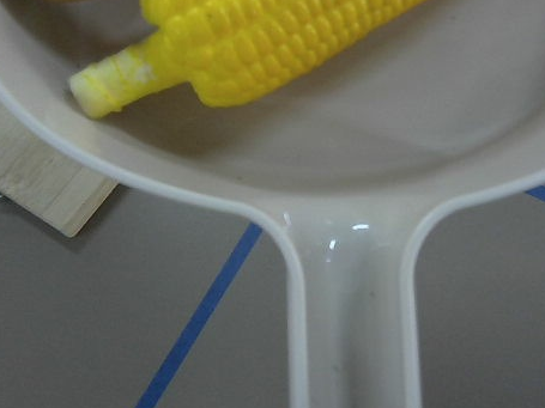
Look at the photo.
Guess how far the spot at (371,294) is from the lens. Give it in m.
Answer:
~0.14m
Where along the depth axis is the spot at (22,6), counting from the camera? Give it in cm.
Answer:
~17cm
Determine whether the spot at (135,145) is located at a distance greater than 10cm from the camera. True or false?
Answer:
true
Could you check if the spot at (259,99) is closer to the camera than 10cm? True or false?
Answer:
false
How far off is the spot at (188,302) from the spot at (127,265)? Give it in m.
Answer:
~0.05m
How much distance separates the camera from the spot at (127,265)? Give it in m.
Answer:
~0.37m
